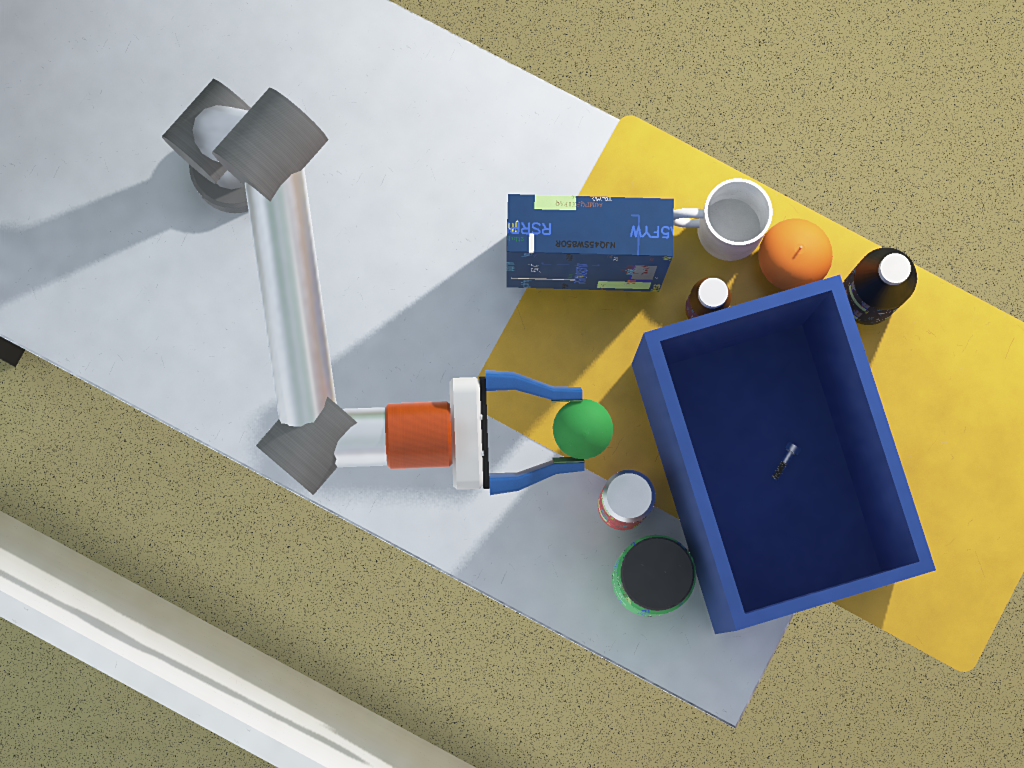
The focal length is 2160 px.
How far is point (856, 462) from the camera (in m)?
2.241
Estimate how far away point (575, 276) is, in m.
2.249
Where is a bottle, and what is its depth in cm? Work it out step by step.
Location: (880, 285)
Edges: (857, 264), (899, 306)
Apparent size = √((899 − 857)² + (306 − 264)²) = 59 px
Actual size ≈ 6.0 cm
Depth = focal length × actual size / apparent size = 2160 × 6.0 / 59 = 219.7 cm
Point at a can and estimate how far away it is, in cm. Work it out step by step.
Location: (626, 499)
Edges: (603, 488), (649, 512)
Apparent size = √((649 − 603)² + (512 − 488)²) = 52 px
Actual size ≈ 5.2 cm
Depth = focal length × actual size / apparent size = 2160 × 5.2 / 52 = 216.0 cm
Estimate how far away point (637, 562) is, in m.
2.155
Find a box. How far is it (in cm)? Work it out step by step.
Location: (588, 242)
Edges: (507, 240), (672, 245)
Apparent size = √((672 − 507)² + (245 − 240)²) = 165 px
Actual size ≈ 16.2 cm
Depth = focal length × actual size / apparent size = 2160 × 16.2 / 165 = 212.1 cm
